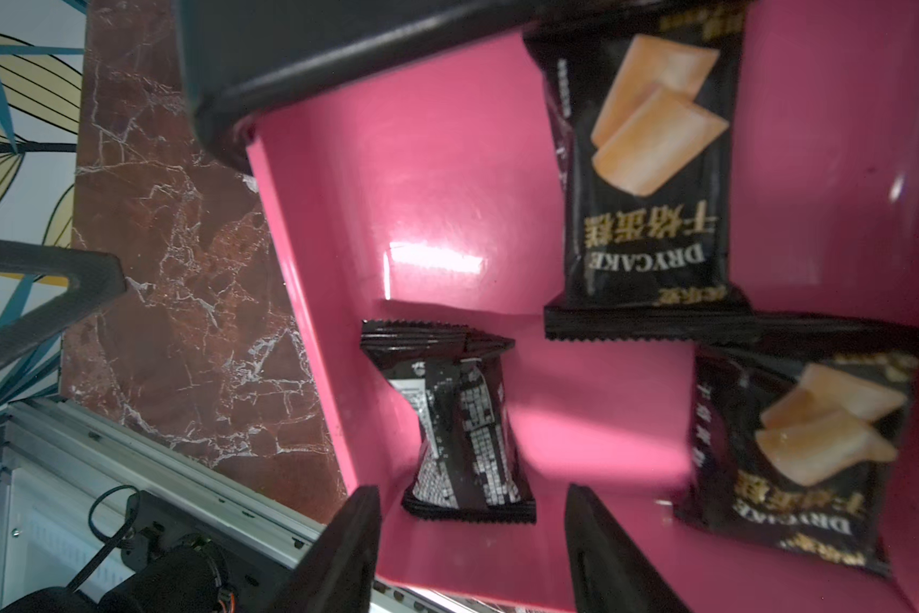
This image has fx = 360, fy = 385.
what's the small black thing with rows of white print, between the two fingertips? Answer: a small sealed packet
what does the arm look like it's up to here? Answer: picking up a packaged snack
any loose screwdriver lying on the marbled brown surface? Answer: No, there's no screwdriver on it.
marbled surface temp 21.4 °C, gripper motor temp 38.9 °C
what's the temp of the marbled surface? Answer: 21.4 °C
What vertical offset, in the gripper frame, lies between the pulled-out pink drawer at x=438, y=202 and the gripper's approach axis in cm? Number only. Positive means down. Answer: -6.0
